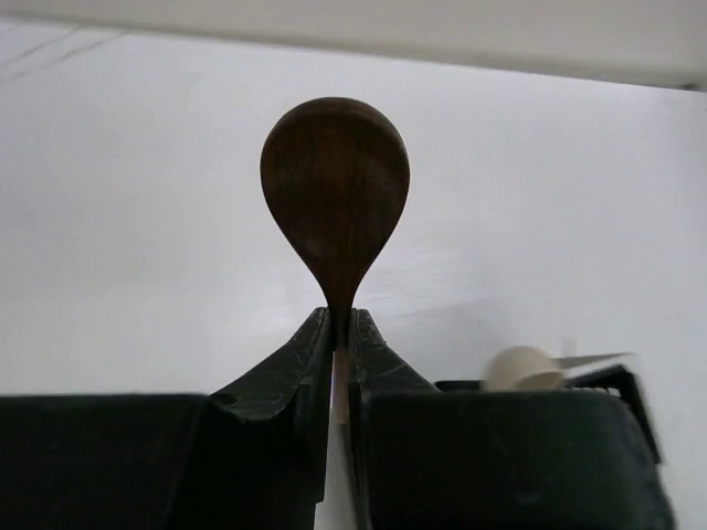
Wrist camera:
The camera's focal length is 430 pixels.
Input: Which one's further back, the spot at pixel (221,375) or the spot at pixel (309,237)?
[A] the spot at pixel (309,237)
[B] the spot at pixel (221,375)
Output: [B] the spot at pixel (221,375)
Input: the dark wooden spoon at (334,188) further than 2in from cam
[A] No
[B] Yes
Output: [B] Yes
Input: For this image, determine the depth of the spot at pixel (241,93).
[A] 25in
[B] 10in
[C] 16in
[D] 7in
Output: [C] 16in
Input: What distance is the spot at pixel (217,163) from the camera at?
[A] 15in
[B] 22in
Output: [A] 15in
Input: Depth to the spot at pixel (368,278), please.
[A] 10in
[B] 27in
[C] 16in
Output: [C] 16in
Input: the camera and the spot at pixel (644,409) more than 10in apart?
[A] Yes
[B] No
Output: [A] Yes
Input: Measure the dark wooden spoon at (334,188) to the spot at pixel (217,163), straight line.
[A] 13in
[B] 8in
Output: [A] 13in
